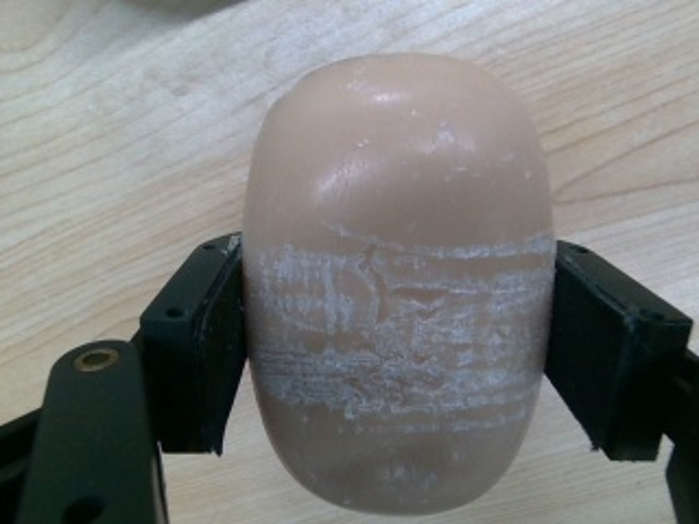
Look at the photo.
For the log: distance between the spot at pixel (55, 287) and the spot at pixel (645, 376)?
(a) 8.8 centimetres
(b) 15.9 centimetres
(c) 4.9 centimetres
b
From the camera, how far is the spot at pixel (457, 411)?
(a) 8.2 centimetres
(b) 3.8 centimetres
a
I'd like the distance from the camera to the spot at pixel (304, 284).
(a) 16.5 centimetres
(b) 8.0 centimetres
b
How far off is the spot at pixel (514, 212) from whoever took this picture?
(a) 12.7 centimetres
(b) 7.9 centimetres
b
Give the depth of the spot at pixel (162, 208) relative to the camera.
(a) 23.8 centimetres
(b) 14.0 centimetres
b
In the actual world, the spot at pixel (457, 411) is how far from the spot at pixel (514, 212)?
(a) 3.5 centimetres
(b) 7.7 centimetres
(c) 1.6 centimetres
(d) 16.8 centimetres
a
